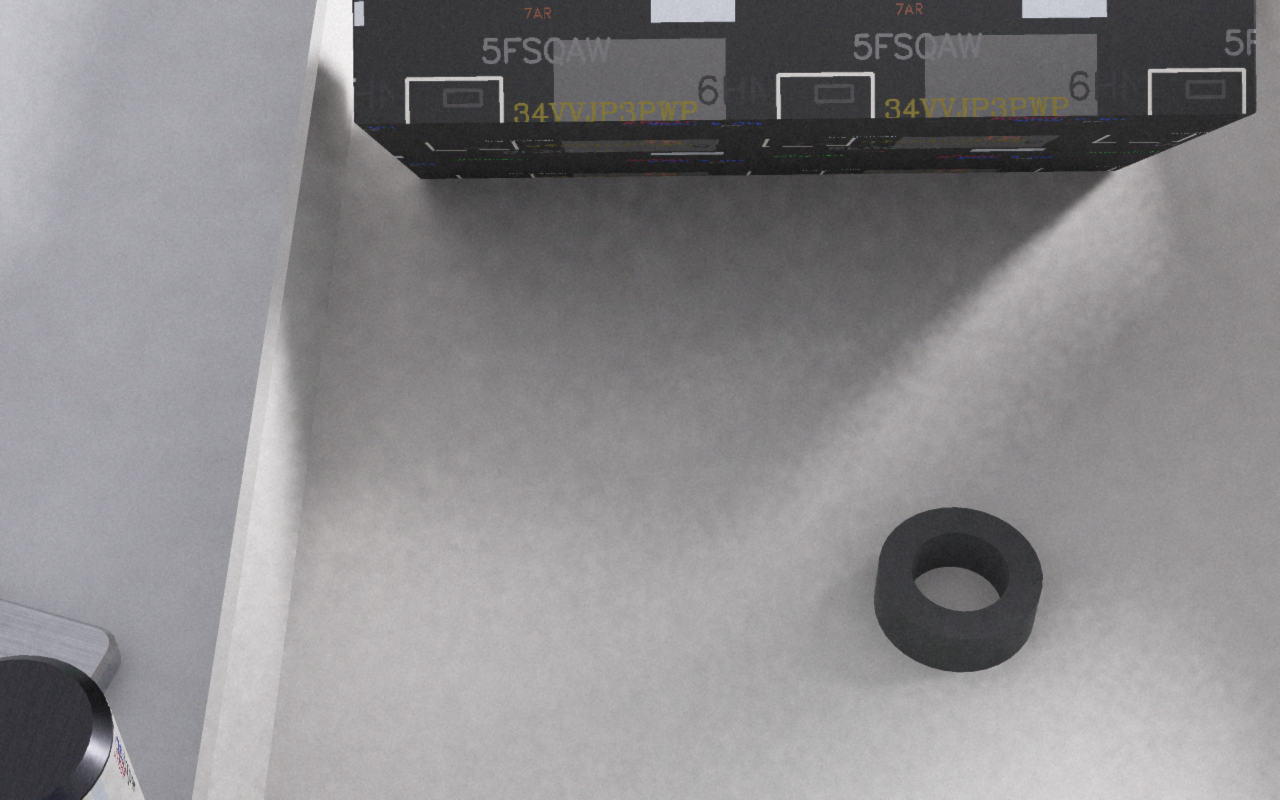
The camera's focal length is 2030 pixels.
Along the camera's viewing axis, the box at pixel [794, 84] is 0.636 meters out.
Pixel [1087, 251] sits 0.792 meters from the camera.
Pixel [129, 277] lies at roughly 0.792 meters from the camera.
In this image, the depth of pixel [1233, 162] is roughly 0.825 meters.
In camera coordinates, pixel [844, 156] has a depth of 0.753 meters.
